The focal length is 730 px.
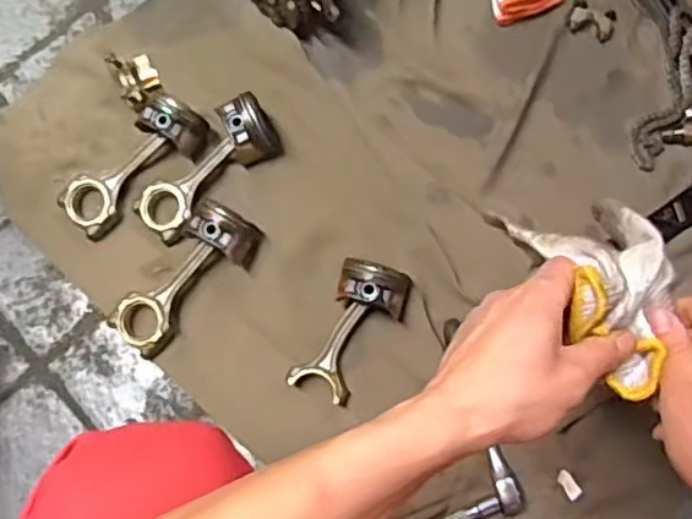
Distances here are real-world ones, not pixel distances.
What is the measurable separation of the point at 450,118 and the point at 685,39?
269 mm

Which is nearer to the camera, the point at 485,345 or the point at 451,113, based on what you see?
the point at 485,345

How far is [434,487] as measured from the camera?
2.300ft

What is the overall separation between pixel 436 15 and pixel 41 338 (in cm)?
56.2

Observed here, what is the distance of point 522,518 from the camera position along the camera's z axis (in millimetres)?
672

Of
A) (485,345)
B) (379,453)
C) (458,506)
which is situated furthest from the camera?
(458,506)

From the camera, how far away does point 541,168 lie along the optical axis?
788mm

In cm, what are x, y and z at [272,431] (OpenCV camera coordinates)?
(-7.3, 17.0, 72.3)

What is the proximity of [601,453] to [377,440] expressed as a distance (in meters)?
0.402

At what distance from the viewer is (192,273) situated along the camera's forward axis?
0.762 metres

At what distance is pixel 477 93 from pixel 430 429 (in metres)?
0.525

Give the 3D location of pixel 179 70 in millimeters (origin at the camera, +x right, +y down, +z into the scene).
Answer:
(-189, -215, 834)

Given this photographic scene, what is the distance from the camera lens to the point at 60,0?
861 millimetres

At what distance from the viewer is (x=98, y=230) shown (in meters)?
0.780

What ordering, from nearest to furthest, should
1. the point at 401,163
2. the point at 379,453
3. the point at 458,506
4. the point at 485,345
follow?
1. the point at 379,453
2. the point at 485,345
3. the point at 458,506
4. the point at 401,163

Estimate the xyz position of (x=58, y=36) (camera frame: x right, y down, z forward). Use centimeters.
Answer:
(-33.3, -25.9, 85.3)

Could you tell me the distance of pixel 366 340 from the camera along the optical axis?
740 mm

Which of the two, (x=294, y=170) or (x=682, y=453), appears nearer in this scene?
(x=682, y=453)

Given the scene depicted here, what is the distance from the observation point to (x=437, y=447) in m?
0.375

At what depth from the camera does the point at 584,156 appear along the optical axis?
79.2cm

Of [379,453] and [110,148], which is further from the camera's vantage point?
[110,148]

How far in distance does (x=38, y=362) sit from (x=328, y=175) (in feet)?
1.181

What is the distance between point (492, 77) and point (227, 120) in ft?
0.988
